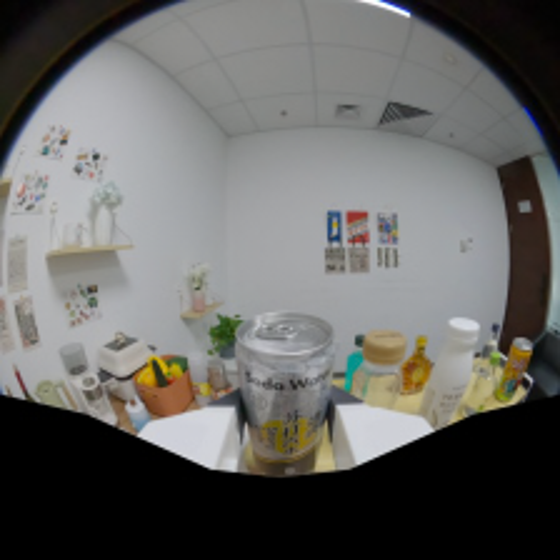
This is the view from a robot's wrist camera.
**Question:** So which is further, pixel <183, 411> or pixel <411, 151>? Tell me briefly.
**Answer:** Probably pixel <411, 151>.

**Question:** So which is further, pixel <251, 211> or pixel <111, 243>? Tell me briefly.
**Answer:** Probably pixel <251, 211>.

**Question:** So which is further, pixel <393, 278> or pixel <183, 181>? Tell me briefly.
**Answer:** Probably pixel <393, 278>.

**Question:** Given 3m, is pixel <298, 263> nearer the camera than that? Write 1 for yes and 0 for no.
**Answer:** 1

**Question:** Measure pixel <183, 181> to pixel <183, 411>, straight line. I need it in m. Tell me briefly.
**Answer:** Straight line: 1.35m.

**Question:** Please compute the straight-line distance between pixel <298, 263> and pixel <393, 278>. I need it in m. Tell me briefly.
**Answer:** 0.91m

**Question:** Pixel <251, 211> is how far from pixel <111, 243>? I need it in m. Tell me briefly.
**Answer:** About 1.49m, straight-line.

